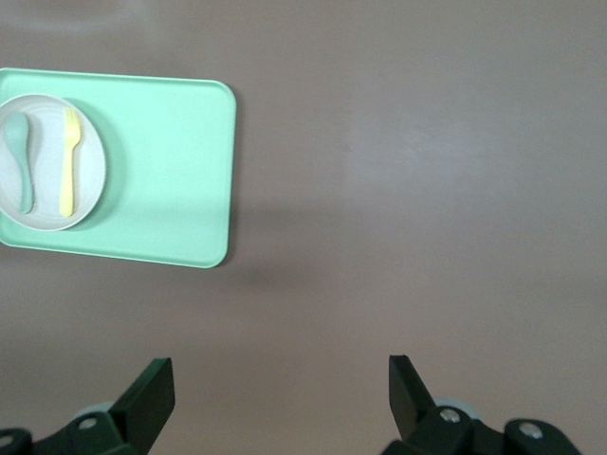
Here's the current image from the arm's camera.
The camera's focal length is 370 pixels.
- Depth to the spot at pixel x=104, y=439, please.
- About 3.8 inches
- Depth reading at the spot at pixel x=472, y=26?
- About 18.4 inches
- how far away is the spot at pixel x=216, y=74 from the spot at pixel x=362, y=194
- About 10.4 inches
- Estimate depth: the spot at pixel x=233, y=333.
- About 21.8 inches
